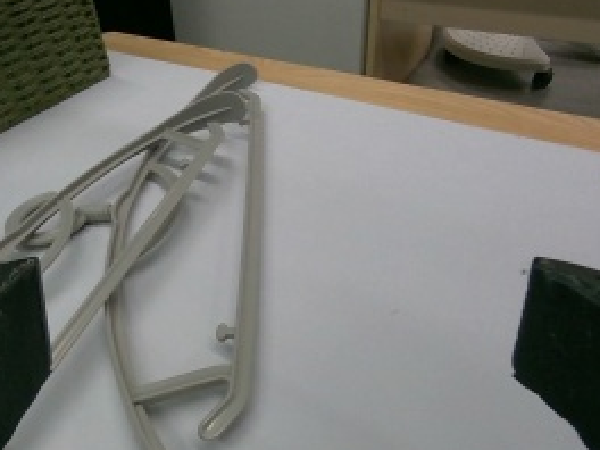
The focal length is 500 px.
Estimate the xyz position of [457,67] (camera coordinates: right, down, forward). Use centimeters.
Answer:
(57.5, -58.4, 194.2)

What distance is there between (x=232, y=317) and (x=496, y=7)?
1335 mm

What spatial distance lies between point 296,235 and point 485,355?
134mm

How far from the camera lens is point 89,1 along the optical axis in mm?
498

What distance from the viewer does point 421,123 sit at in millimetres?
444

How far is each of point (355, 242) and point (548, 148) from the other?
186mm

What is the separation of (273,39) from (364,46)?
29.9cm

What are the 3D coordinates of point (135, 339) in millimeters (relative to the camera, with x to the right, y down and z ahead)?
(-93, 64, 266)

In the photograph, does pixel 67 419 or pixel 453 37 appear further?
pixel 453 37

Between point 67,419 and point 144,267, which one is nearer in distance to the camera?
point 67,419

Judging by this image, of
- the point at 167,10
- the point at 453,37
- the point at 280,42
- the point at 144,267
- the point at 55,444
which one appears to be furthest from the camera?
the point at 453,37

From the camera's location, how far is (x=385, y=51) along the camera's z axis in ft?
5.244

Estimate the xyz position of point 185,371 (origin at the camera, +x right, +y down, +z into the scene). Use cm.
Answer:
(-6.0, 7.7, 25.1)

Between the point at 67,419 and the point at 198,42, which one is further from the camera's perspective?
the point at 198,42

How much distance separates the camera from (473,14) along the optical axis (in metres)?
1.378

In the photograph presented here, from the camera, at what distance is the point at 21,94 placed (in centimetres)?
46.0

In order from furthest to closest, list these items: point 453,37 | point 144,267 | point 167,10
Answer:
point 453,37 → point 167,10 → point 144,267

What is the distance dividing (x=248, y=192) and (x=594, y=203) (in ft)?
0.758

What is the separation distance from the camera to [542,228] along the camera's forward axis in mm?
335

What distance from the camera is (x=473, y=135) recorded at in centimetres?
42.6

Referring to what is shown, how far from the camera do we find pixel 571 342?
8.3cm

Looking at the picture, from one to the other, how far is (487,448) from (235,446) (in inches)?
4.33

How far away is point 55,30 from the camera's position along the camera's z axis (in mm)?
474
